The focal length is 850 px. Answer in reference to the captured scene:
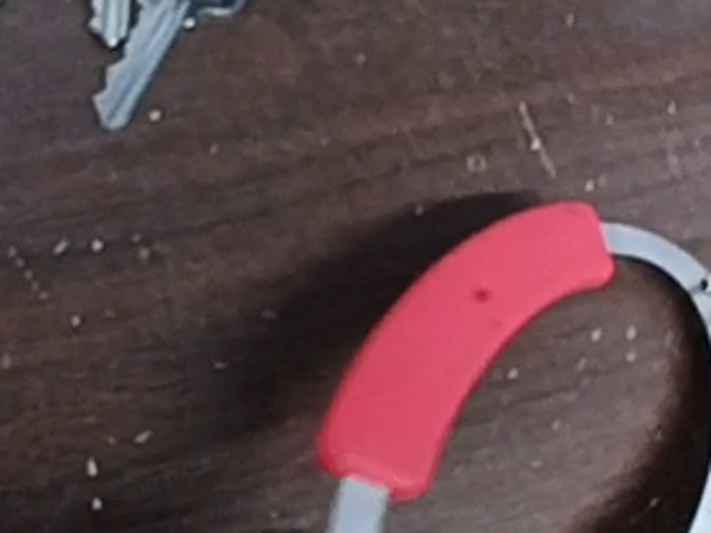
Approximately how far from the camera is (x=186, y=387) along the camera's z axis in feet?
0.461

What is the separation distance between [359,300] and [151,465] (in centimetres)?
4.8

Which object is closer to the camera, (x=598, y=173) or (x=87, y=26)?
(x=87, y=26)

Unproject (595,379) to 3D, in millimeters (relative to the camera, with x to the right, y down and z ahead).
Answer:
(48, 23, 167)

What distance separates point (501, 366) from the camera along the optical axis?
161 millimetres

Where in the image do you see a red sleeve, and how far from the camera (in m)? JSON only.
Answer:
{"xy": [460, 338], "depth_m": 0.132}

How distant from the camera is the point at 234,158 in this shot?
0.158 m

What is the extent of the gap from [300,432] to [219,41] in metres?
0.078

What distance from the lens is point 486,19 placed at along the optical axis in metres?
0.190

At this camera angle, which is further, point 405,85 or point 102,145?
point 405,85

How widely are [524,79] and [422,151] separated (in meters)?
0.035

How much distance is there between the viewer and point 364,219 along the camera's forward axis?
0.533 feet

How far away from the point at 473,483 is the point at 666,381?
52mm

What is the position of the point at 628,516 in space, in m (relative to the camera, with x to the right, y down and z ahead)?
(0.054, 0.050, 0.159)

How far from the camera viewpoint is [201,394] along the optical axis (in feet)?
0.463

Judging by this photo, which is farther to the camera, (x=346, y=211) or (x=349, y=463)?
(x=346, y=211)

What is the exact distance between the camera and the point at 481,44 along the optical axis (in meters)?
0.187

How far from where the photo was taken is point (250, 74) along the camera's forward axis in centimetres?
16.5
